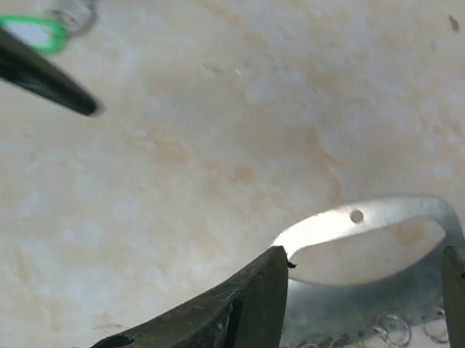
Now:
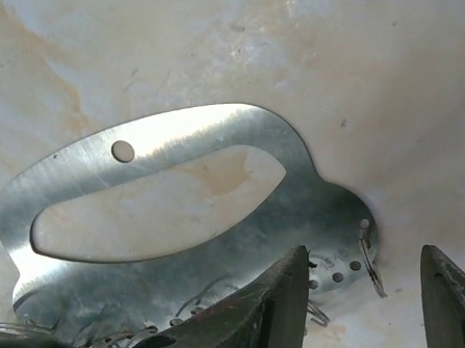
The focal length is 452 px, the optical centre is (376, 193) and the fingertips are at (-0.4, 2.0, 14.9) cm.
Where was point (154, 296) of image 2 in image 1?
[354, 311]
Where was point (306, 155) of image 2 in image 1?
[458, 225]
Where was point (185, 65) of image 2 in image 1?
[401, 174]
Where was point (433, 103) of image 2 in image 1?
out of view
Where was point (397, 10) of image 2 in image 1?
out of view
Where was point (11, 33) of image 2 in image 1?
[315, 152]
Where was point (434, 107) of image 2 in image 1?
out of view
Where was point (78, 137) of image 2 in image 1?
[332, 206]
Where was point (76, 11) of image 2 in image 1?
[351, 145]
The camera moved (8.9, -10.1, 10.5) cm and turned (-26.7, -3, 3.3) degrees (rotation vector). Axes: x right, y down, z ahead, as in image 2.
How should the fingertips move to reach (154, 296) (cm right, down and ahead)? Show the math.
Match in image 1: (354, 311)
Lens distortion: small
Without the rotation = (354, 311) rotated by (26.7, 3, -3.3) degrees = (379, 97)
Shift in x = 379 - 154 = 225 px
Pixels from centre = 379 - 376 = 3 px
Depth = (focal length · move right - pixels from centre · move ahead) / shift = (452 · 8.9 - 3 · 10.5) / 225 = (4022.8 - 31.5) / 225 = 3991.3 / 225 = 17.7 cm
Right of the camera = (x - centre x) · depth / focal length = (154 - 376) · 17.7 / 452 = -8.7 cm
Down from the camera = (y - centre y) · depth / focal length = (296 - 193) · 17.7 / 452 = 4.0 cm
Offset = (right, down, depth) - fingertips = (-8.7, 4.0, 17.7) - (-0.4, 2.0, 14.9) = (-8.3, 2.0, 2.8) cm
If I closed now, would that point be between the fingertips? no
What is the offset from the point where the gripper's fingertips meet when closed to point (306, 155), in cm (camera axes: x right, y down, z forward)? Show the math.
Match in image 1: (458, 225)
Lens distortion: small
Without the rotation = (458, 225) rotated by (26.7, 3, -3.3) degrees = (486, -3)
Shift in x = 486 - 306 = 180 px
Pixels from centre = 486 - 376 = 110 px
Depth = (focal length · move right - pixels from centre · move ahead) / shift = (452 · 8.9 - 110 · 10.5) / 180 = (4022.8 - 1155) / 180 = 2867.8 / 180 = 15.9 cm
Right of the camera = (x - centre x) · depth / focal length = (306 - 376) · 15.9 / 452 = -2.5 cm
Down from the camera = (y - centre y) · depth / focal length = (155 - 193) · 15.9 / 452 = -1.3 cm
Offset = (right, down, depth) - fingertips = (-2.5, -1.3, 15.9) - (-0.4, 2.0, 14.9) = (-2.1, -3.3, 1.0) cm
If I closed now, would that point be between the fingertips? no
